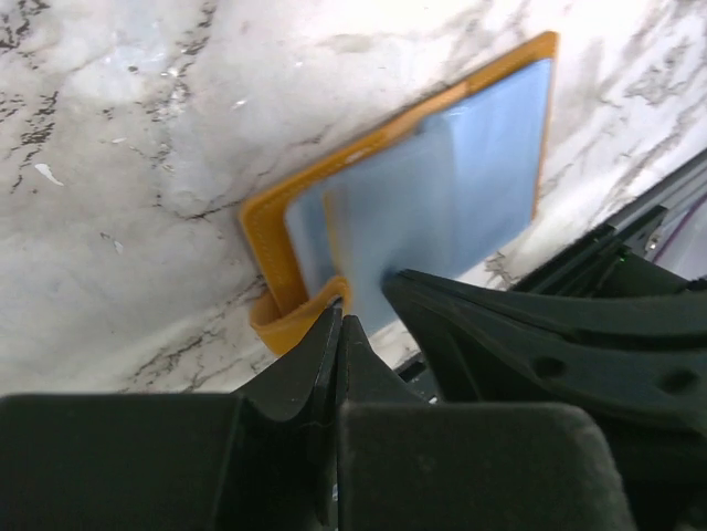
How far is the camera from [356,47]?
13.2 cm

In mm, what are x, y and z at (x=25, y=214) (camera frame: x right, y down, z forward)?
(-79, -13, 102)

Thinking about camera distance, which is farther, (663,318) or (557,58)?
(557,58)

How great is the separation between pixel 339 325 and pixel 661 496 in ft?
0.303

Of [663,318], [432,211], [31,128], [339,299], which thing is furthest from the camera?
[432,211]

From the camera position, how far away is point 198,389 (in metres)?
0.167

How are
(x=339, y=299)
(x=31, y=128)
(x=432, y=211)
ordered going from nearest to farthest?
1. (x=31, y=128)
2. (x=339, y=299)
3. (x=432, y=211)

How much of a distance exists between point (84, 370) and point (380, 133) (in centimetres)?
12.3

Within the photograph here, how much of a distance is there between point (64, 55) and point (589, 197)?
0.315m

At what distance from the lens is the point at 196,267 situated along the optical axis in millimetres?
138

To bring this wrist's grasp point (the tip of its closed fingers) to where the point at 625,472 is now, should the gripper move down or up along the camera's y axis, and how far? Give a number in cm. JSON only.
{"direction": "down", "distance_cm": 3.2}

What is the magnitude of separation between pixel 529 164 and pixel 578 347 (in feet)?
0.381

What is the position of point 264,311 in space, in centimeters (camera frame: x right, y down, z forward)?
(-3.4, 1.5, 16.0)

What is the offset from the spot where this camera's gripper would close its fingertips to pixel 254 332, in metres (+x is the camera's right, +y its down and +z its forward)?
(-0.034, 0.005, 0.020)

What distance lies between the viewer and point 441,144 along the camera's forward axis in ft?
0.541

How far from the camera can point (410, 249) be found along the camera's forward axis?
186mm

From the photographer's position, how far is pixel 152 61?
101 millimetres

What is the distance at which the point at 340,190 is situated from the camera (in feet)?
0.477

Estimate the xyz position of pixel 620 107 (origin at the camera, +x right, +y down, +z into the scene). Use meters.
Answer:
(0.163, -0.101, 0.265)

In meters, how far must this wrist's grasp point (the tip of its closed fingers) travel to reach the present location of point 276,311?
0.027

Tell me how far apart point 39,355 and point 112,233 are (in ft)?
0.137

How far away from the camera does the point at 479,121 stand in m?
0.173

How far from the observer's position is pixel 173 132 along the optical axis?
4.43 inches

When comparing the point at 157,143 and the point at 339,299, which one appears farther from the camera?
the point at 339,299

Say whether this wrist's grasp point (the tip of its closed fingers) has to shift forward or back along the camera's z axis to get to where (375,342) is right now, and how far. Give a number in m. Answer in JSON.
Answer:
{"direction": "forward", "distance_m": 0.081}

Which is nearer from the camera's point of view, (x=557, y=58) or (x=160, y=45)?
(x=160, y=45)

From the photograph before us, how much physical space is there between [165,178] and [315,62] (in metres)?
0.055
